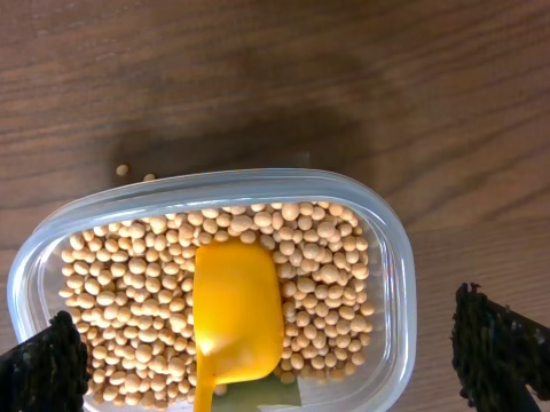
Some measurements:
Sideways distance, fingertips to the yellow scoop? From here, 0.7 cm left.
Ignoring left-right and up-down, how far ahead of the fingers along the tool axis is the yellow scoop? About 5.0 cm, forward only.
